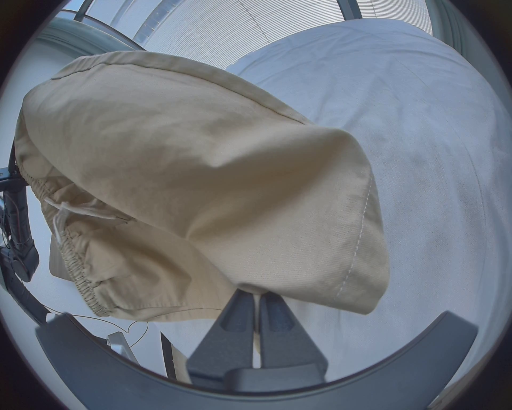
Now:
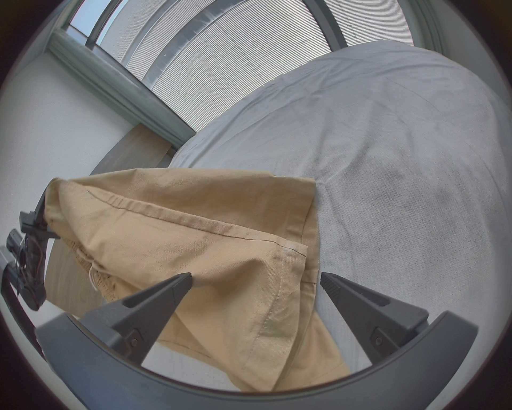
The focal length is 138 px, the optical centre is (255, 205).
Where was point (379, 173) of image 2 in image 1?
[368, 135]
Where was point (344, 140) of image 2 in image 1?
[342, 105]
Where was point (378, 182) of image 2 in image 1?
[365, 141]
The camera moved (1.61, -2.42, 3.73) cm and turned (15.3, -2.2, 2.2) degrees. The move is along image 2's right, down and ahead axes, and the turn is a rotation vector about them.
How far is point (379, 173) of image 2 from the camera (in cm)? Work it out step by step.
Match in image 1: (368, 135)
Lens distortion: too large to triangulate
Depth ≈ 12.0 cm
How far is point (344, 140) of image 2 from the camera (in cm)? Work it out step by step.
Match in image 1: (342, 105)
Lens distortion: too large to triangulate
Depth ≈ 16.9 cm
